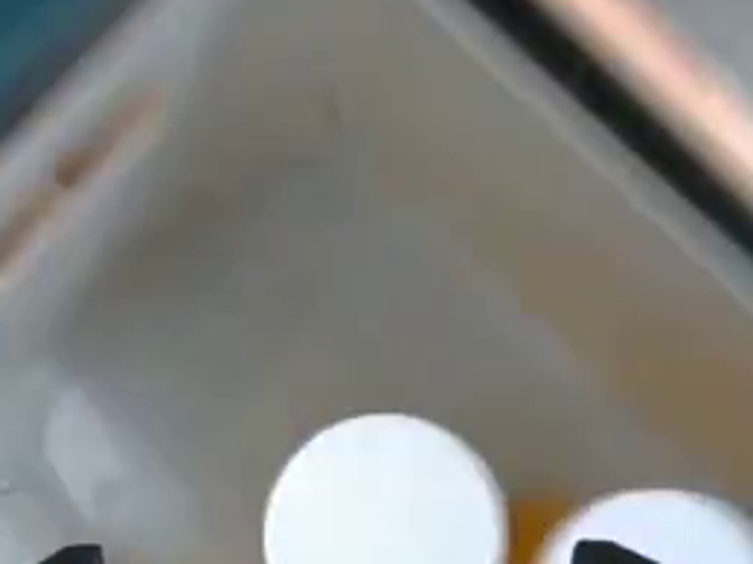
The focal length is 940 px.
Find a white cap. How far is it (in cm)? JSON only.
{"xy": [388, 504], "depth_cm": 17.7}
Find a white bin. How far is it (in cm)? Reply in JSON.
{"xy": [309, 228], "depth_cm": 24.5}
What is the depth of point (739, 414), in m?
0.228
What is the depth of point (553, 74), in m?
0.242
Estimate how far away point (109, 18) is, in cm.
23.8
